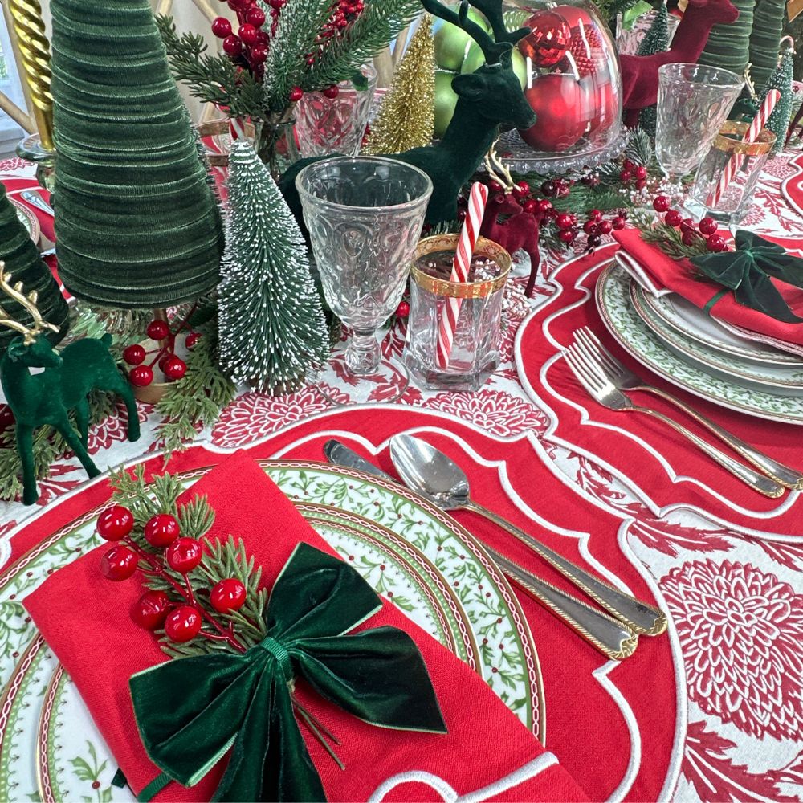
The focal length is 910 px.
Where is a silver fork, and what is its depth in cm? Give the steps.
Pixel: (625, 405)
Endpoints: (561, 352), (781, 495)
Size in pixels = sqrt((781 - 561)**2 + (495 - 352)**2) = 262 px
Actual size ~ 17.0 cm
Distance = focal length * actual size / size in pixels = 910 * 17.0 / 262 = 59.0 cm
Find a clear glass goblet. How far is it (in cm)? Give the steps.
Pixel: (363, 258)
Endpoints: (363, 156), (365, 400)
Size in pixels = sqrt((365 - 363)**2 + (400 - 156)**2) = 244 px
Actual size ~ 15.0 cm
Distance = focal length * actual size / size in pixels = 910 * 15.0 / 244 = 55.9 cm
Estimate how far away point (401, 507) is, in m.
0.47
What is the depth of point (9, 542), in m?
0.47
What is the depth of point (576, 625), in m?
0.45
